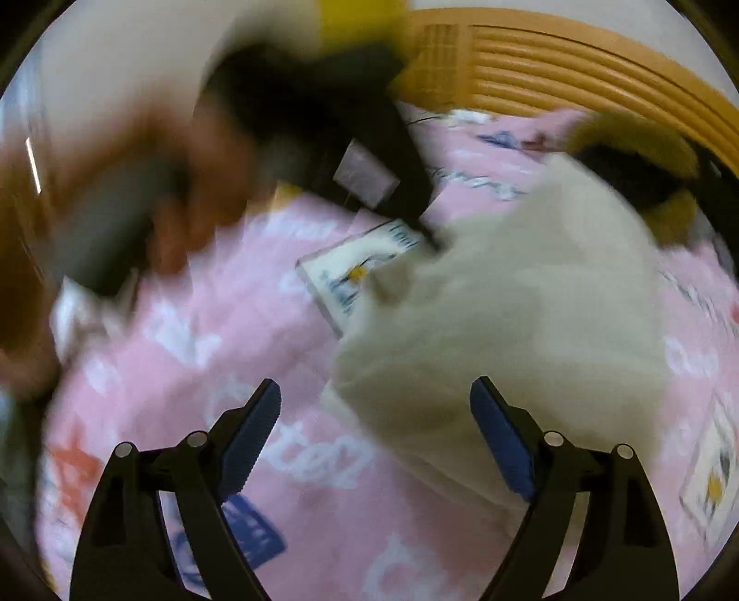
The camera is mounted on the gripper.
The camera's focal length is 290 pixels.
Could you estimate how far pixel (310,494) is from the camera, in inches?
6.8
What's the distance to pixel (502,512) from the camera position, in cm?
15.1
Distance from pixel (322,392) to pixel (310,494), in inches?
3.5
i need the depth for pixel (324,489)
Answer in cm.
17.7
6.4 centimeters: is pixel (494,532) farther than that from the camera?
Yes
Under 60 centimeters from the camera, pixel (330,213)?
Yes
